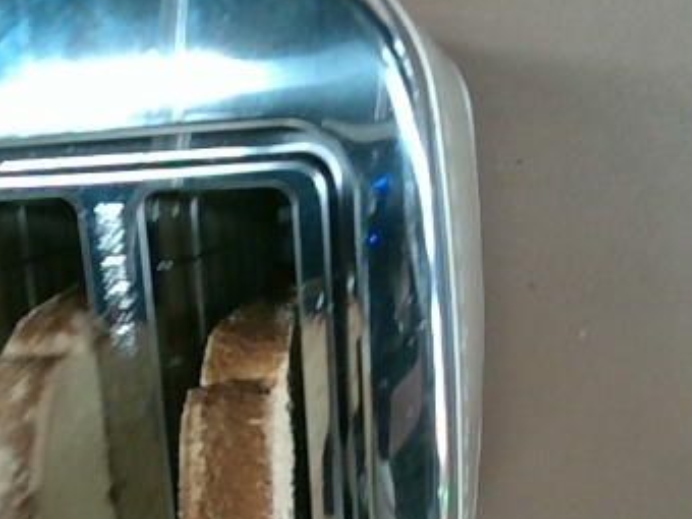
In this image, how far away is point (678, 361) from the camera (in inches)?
13.40

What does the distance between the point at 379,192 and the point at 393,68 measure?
0.025m

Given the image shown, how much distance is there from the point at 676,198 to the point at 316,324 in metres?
0.212

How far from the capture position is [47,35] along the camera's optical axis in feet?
0.578

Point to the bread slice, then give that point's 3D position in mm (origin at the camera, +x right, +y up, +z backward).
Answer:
[237,511], at (-19, -44, -134)

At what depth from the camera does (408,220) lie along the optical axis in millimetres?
171

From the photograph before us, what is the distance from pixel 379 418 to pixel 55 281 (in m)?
0.094

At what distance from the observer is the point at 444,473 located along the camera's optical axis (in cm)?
18.1

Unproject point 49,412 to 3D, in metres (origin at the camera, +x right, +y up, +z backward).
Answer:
(-0.062, -0.032, -0.160)

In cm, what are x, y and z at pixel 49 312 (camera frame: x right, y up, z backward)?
(-7.2, -1.3, -18.8)

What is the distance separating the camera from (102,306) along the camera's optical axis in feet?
0.610

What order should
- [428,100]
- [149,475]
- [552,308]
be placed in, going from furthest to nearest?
[552,308] → [149,475] → [428,100]

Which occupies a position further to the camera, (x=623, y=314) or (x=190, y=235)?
(x=623, y=314)

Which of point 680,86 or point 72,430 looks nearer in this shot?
point 72,430

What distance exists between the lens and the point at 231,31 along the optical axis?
16.8 cm

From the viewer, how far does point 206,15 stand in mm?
169

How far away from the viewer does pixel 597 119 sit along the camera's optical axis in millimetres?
333
